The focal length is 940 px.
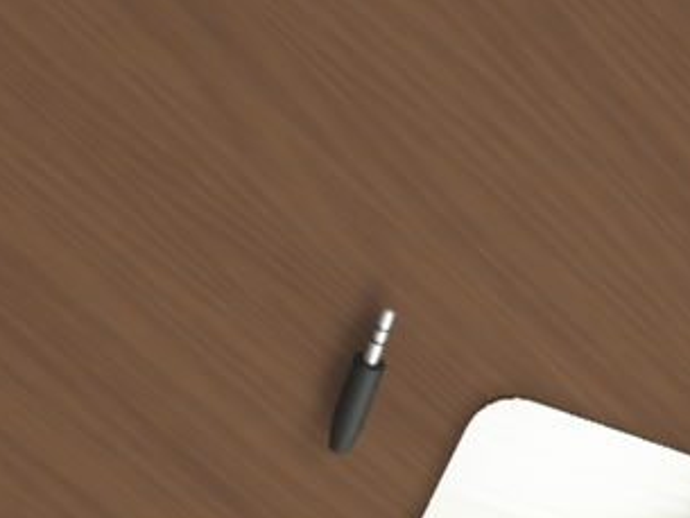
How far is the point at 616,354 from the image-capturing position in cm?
22.5

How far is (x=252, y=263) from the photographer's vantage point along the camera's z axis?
0.214 meters

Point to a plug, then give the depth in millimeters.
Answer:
(360,387), 218 millimeters

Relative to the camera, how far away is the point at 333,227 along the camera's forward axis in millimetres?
211

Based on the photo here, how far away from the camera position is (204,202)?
207mm

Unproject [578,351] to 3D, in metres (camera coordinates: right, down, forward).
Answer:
(0.054, 0.021, 0.225)

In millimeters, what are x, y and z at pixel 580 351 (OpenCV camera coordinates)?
(55, 21, 225)

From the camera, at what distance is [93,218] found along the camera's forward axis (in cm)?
20.8

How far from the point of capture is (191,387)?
22.6cm

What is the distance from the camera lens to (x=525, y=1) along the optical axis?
19.1 cm

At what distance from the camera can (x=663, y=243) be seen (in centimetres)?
21.4
